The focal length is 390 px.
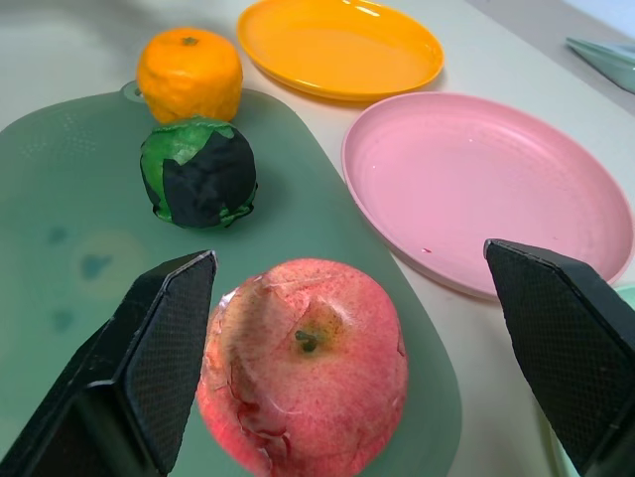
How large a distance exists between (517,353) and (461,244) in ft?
0.549

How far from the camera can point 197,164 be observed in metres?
0.191

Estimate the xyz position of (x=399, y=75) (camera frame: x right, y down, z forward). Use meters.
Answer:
(0.084, -0.157, 0.376)

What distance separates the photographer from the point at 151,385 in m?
0.064

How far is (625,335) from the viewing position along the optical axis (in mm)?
60

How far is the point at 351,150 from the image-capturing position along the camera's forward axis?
288mm

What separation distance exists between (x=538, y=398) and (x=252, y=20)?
42.3 cm

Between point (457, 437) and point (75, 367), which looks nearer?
point (75, 367)

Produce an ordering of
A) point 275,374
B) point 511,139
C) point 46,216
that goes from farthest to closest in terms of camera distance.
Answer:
point 511,139
point 46,216
point 275,374

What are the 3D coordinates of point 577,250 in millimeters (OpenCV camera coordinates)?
(172, 8, 250)

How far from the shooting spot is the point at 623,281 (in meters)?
0.238

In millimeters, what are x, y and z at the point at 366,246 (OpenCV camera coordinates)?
(33, 5, 240)

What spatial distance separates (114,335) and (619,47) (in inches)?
23.62

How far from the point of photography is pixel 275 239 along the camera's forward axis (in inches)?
9.21

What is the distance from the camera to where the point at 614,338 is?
2.40 inches

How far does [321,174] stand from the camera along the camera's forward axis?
10.91 inches

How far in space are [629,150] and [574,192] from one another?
5.42 inches

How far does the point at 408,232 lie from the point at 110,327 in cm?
20.8

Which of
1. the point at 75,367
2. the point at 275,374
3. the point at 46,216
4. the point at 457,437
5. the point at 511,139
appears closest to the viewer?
the point at 75,367

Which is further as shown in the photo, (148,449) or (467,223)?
(467,223)

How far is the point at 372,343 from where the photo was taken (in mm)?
130

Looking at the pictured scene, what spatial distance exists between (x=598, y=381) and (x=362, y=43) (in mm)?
420

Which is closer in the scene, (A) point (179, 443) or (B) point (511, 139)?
(A) point (179, 443)
